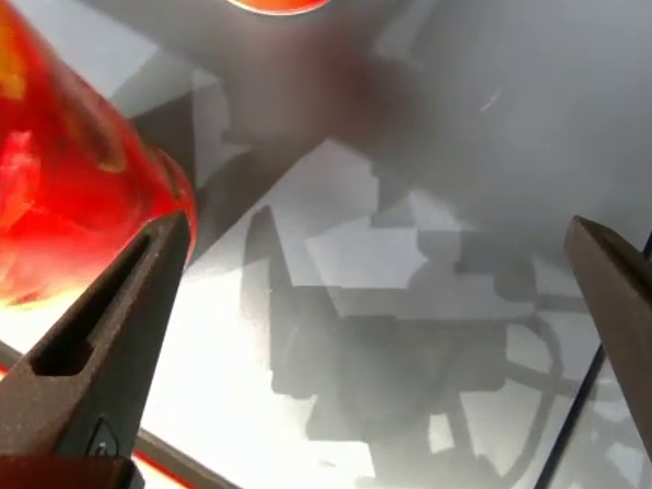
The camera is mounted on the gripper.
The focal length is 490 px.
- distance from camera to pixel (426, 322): 180mm.
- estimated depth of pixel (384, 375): 176mm.
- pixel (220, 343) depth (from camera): 179mm.
